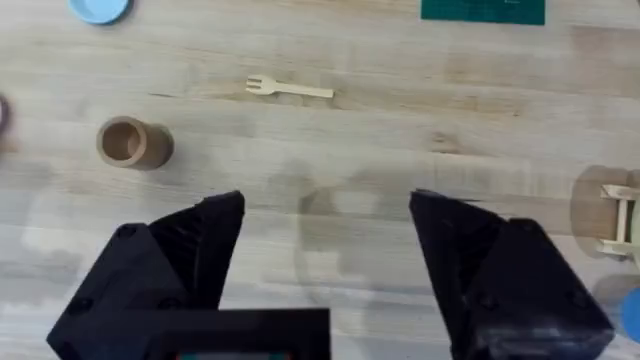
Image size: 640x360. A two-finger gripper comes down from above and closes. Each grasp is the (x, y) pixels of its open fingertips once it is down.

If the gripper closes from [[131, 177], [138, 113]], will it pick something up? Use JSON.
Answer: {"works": true}

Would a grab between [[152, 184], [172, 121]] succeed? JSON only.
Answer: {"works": false, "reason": "slips"}

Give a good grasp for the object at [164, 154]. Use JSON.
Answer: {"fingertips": [[126, 177], [145, 114]]}

